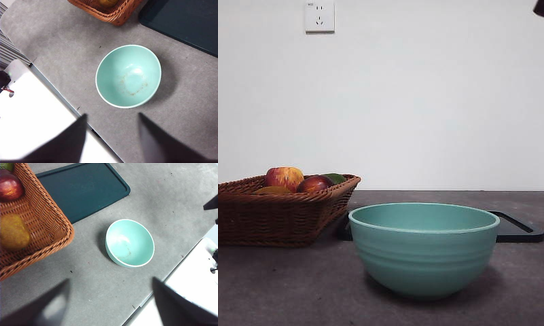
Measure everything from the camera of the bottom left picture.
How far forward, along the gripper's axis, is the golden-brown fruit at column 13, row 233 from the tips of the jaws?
About 15.8 centimeters.
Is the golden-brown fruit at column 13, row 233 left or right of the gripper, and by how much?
Maybe 17.3 centimeters to the left.
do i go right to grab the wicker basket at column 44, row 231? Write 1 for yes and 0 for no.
0
